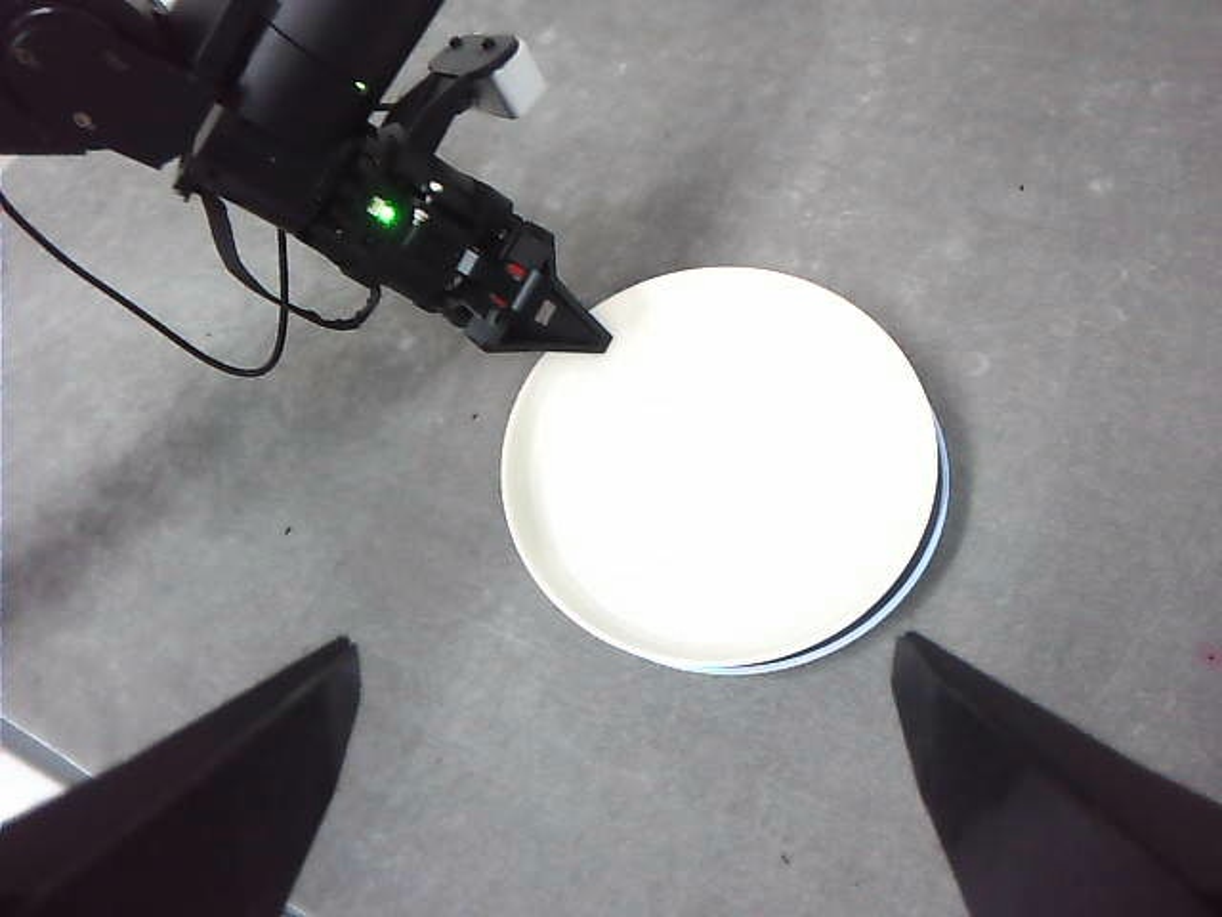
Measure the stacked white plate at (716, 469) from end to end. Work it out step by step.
Physical span ≈ 21.9 cm
Endpoints: (501, 471), (949, 471)
Apparent span = 949 - 501 = 448 px
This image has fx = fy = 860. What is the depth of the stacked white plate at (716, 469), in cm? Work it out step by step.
Distance = focal length * physical span / apparent span = 860 * 21.9 / 448 = 42.0 cm
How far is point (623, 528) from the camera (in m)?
0.428
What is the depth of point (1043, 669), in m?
0.365
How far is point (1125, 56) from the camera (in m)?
0.532
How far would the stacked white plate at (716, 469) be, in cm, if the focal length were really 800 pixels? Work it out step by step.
Distance = focal length * physical span / apparent span = 800 * 21.9 / 448 = 39.1 cm
